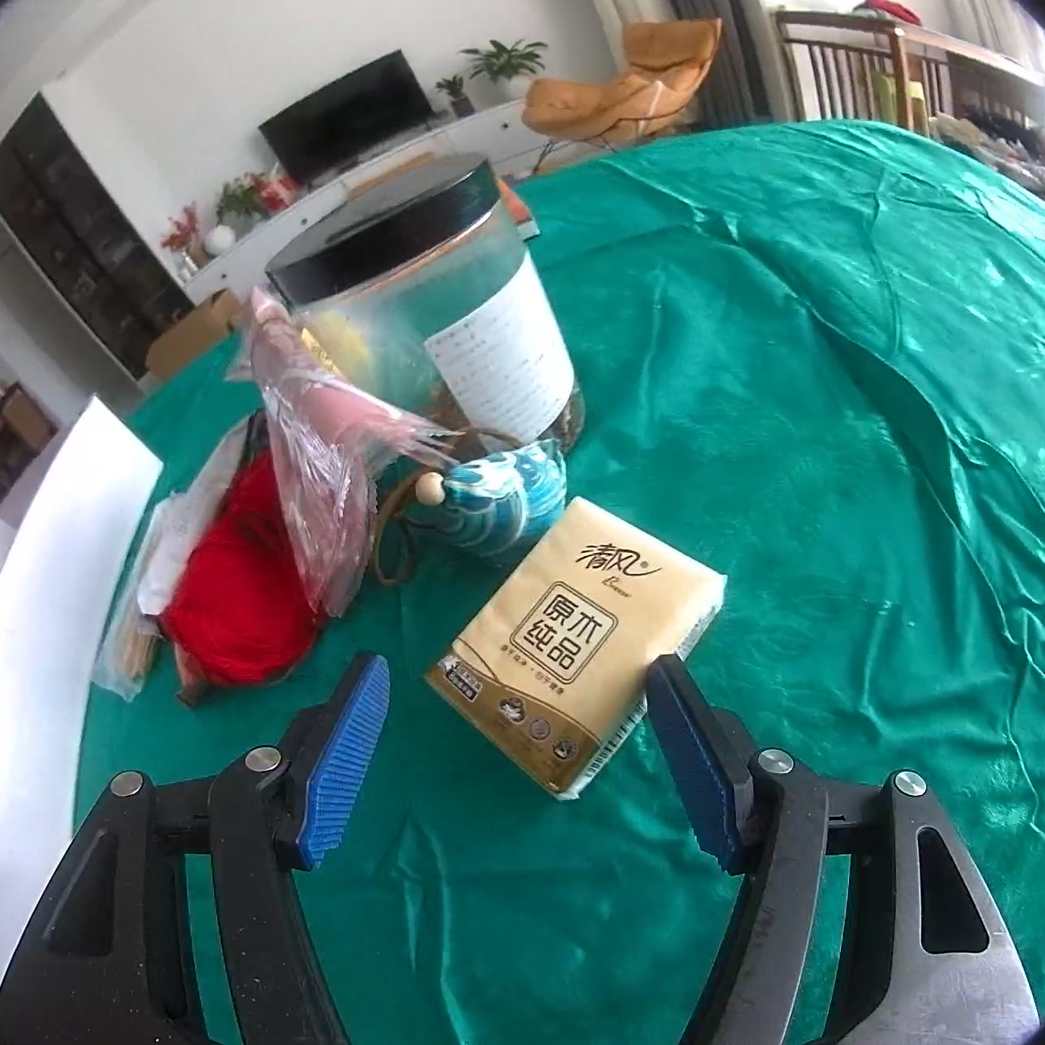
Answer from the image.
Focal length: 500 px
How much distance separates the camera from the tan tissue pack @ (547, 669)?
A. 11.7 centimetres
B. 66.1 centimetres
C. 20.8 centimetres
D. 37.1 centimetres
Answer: A.
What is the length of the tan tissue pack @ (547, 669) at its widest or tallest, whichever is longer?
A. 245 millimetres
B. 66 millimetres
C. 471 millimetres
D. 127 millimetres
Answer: B.
